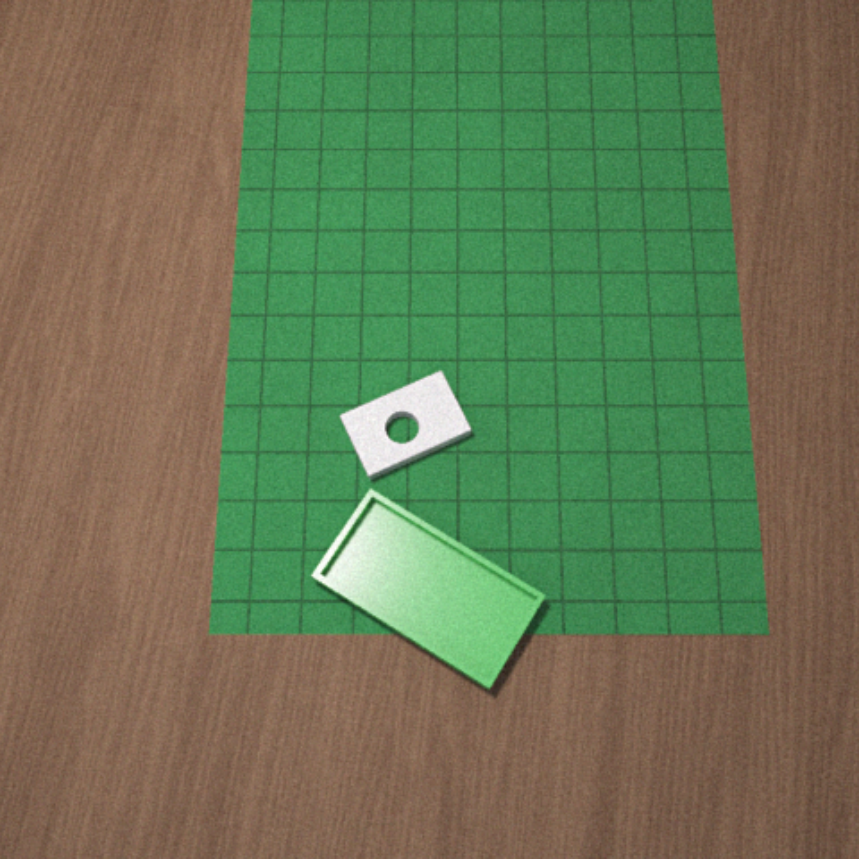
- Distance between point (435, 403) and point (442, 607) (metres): 0.113 m
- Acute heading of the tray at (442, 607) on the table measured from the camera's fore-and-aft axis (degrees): 55°
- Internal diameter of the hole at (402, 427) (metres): 0.019 m
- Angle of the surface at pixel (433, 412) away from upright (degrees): 90°
